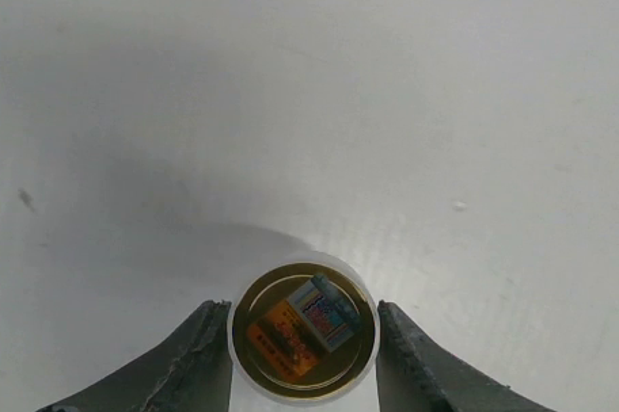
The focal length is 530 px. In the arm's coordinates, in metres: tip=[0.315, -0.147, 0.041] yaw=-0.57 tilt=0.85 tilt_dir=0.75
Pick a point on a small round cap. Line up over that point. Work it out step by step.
Small round cap: at (303, 331)
Spot straight below the gripper: (306, 314)
Error right in the image ≈ -0.004 m
Error up in the image ≈ -0.001 m
Image right, in the arm's axes = (cos(yaw), sin(yaw)) = (cos(-0.57), sin(-0.57)) = (0.842, -0.540)
Image up, in the arm's axes = (-sin(yaw), cos(yaw)) = (0.540, 0.842)
Move = error right · image right + error up · image up = -0.004 · (0.842, -0.540) + (-0.001) · (0.540, 0.842) = (-0.004, 0.001) m
Goal = tip + move = (0.315, -0.147) + (-0.004, 0.001) = (0.311, -0.146) m
Length of the move = √((-0.004)² + 0.001²) = 0.004 m
Lined up to begin with (within 0.02 m)? 0.004 < 0.02, so yes
